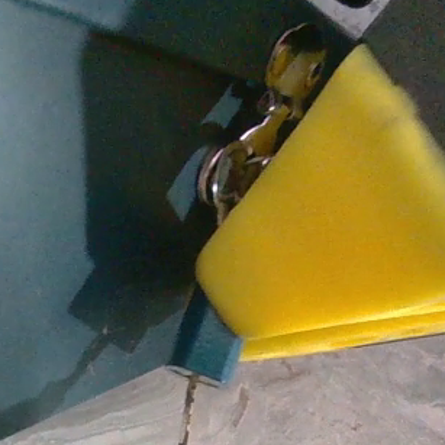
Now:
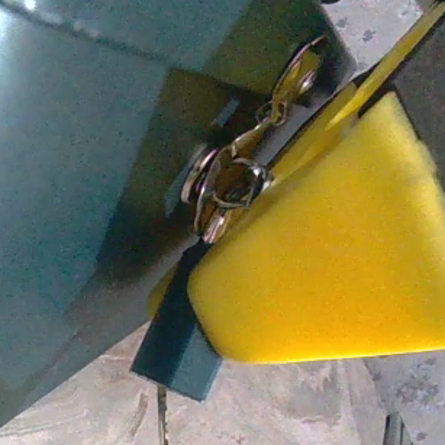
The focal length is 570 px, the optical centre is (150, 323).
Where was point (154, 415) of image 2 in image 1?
[257, 406]
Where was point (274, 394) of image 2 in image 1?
[394, 380]
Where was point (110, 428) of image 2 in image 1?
[211, 420]
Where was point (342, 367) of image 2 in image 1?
out of view
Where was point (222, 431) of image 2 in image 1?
[334, 418]
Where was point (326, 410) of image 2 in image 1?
out of view
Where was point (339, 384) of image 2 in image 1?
out of view
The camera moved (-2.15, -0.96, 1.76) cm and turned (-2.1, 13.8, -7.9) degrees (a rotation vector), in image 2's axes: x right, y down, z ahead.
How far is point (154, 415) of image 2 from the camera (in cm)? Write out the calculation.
Match in image 1: (257, 406)
Lens distortion: small
Corrected for the turn = (257, 406) rotated by (2.1, -13.8, 7.9) degrees = (108, 388)
Disparity in x = 108 − 154 = -46 px
Pixels from centre = 108 − 150 = -42 px
Depth = (focal length × move right − pixels from centre × move ahead) ÷ disparity = (570 × (-2.15) − (-42) × 1.76) ÷ (-46) = (-1225.5 − (-73.92)) ÷ (-46) = -1151.58 ÷ (-46) = 25.0 cm
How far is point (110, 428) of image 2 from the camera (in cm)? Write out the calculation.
Match in image 1: (211, 420)
Lens distortion: small
Corrected for the turn = (211, 420) rotated by (2.1, -13.8, 7.9) degrees = (61, 397)
Disparity in x = 61 − 110 = -49 px
Pixels from centre = 61 − 150 = -89 px
Depth = (focal length × move right − pixels from centre × move ahead) ÷ disparity = (570 × (-2.15) − (-89) × 1.76) ÷ (-49) = (-1225.5 − (-156.64)) ÷ (-49) = -1068.86 ÷ (-49) = 21.8 cm
